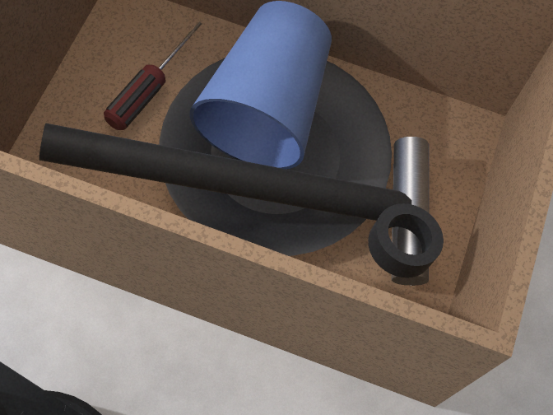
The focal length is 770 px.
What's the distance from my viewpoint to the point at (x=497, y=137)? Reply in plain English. I'd estimate 634 mm.
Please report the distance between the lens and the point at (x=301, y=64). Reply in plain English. I'd say 558 mm.
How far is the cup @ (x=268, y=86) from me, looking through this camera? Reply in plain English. I'd say 538 mm.
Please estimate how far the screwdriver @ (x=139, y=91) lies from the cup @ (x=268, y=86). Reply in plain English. Approximately 126 mm.
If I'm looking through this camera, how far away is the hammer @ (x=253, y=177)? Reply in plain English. Around 536 mm.
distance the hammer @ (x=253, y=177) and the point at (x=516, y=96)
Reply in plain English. Roughly 232 mm.
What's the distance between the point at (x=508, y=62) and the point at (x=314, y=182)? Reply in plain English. 177 mm or so.
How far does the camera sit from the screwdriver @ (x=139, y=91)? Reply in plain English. The camera is 611 mm from the screwdriver @ (x=139, y=91).
